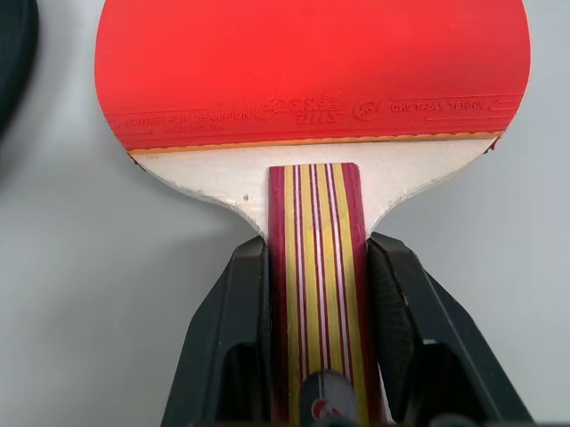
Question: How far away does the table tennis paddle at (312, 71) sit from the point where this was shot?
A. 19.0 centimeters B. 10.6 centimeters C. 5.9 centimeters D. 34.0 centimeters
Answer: B. 10.6 centimeters

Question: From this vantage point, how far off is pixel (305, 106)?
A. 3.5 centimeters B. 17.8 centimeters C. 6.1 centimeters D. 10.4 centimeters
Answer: D. 10.4 centimeters

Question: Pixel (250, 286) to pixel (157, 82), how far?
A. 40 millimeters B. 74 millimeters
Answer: B. 74 millimeters

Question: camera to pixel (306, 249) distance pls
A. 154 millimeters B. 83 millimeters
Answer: B. 83 millimeters

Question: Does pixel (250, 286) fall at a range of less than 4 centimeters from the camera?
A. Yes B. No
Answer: B. No

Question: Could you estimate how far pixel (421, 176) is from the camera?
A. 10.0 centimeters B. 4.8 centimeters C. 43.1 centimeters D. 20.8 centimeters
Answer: A. 10.0 centimeters

